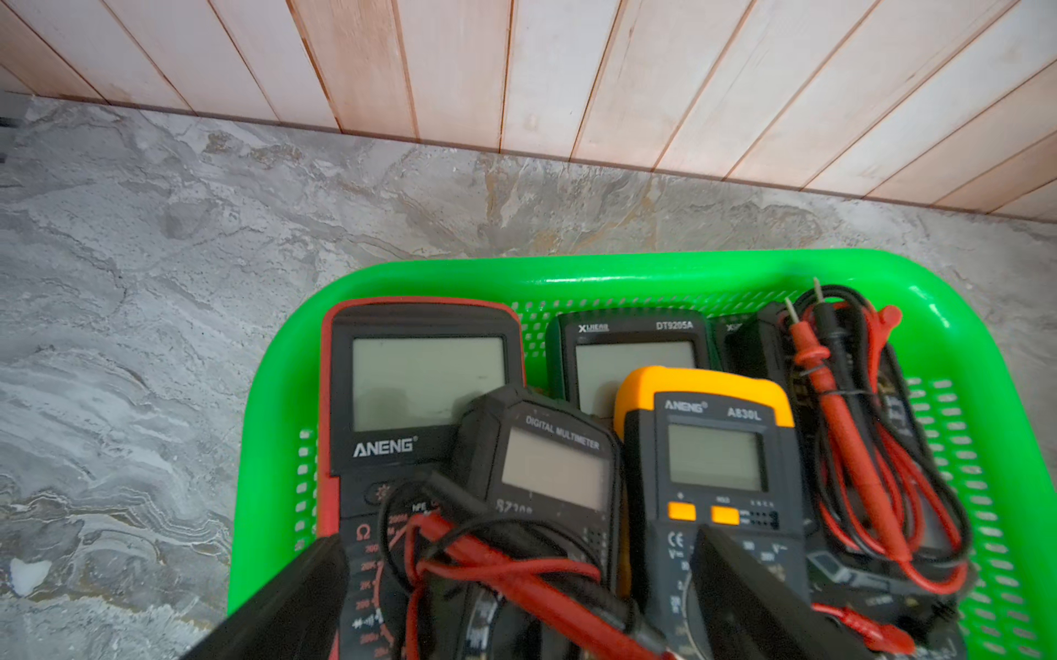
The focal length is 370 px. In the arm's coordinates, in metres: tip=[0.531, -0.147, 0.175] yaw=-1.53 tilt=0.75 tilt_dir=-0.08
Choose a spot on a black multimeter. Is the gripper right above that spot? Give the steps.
Black multimeter: pixel (552, 469)
Spot straight below the gripper: (513, 533)
Error right in the picture ≈ 0.017 m
Error up in the picture ≈ 0.016 m
Picture right, in the arm's axes = (cos(yaw), sin(yaw)) = (cos(-1.53), sin(-1.53)) = (0.041, -0.999)
Picture up, in the arm's axes = (-sin(yaw), cos(yaw)) = (0.999, 0.041)
Move = error right × picture right + error up × picture up = 0.017 × (0.041, -0.999) + 0.016 × (0.999, 0.041) = (0.017, -0.016) m
Goal = tip + move = (0.531, -0.147) + (0.017, -0.016) = (0.548, -0.163) m
Length of the move = √(0.017² + (-0.016)²) = 0.023 m
Lined up (within 0.02 m)? 0.023 ≥ 0.02, so no
